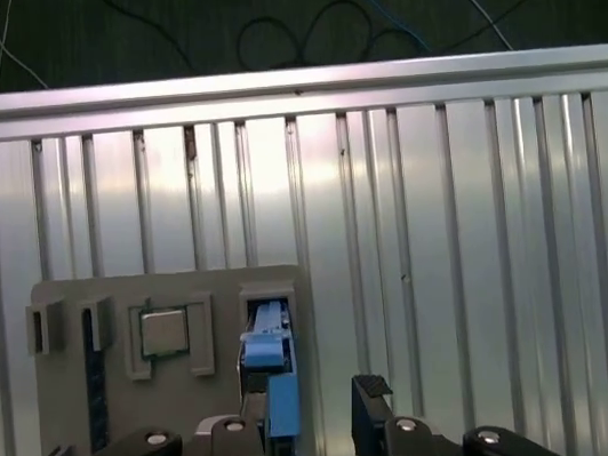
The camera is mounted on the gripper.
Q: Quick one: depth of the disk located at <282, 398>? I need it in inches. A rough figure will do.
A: 8 in.
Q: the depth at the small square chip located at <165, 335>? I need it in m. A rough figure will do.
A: 0.33 m.
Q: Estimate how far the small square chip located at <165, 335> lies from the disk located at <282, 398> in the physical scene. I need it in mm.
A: 166 mm.
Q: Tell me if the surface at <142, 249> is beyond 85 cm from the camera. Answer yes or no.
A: No.
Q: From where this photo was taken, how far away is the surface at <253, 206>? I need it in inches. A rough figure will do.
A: 14 in.
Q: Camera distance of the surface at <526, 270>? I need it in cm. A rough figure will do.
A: 37 cm.
